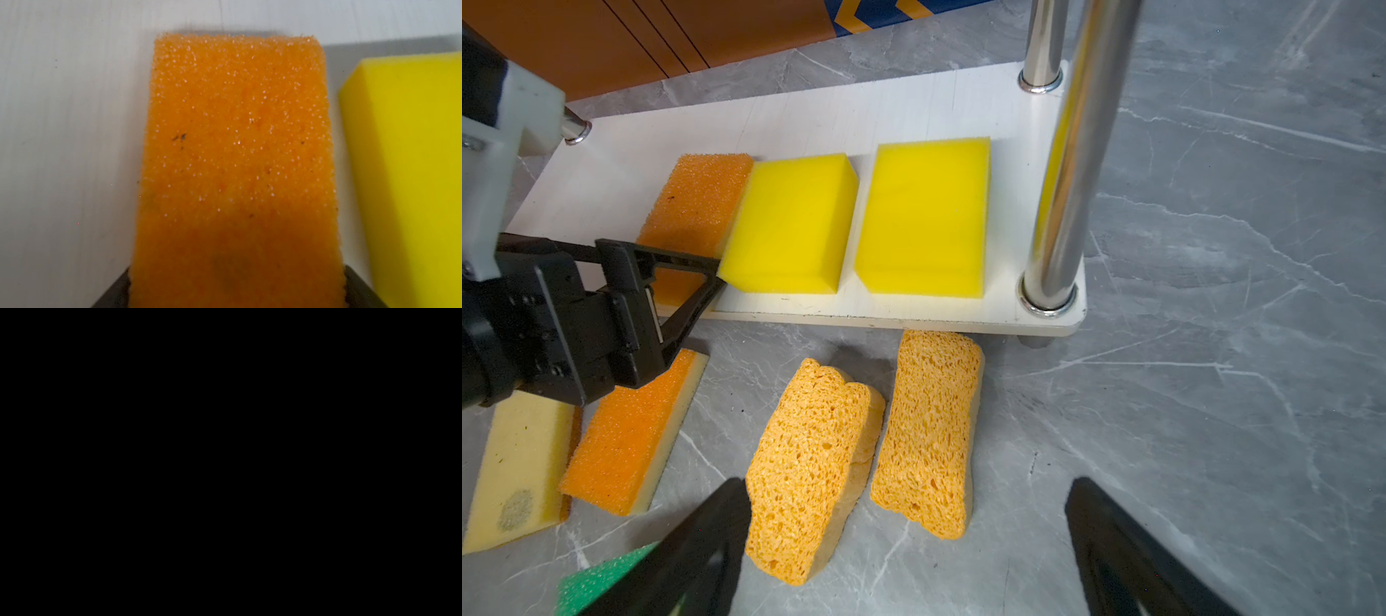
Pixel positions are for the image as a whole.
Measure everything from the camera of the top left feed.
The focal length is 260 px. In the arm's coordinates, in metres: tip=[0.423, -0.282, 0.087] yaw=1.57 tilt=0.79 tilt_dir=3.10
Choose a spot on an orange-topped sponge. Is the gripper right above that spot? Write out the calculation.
Orange-topped sponge: pixel (240, 166)
Spot straight below the gripper: (237, 284)
Gap right in the image ~ 0.000 m
Gap up in the image ~ 0.036 m
Image right, in the arm's axes = (cos(yaw), sin(yaw)) = (cos(1.57), sin(1.57)) = (0.001, 1.000)
Image up, in the arm's axes = (-sin(yaw), cos(yaw)) = (-1.000, 0.001)
Move = gap right * image right + gap up * image up = 0.000 * (0.001, 1.000) + 0.036 * (-1.000, 0.001) = (-0.036, 0.000) m
New position = tip + move = (0.423, -0.282) + (-0.036, 0.000) = (0.387, -0.282) m
Length of the move = sqrt((-0.036)**2 + 0.000**2) = 0.036 m
Lined up (within 0.02 m)? 0.036 >= 0.02, so no
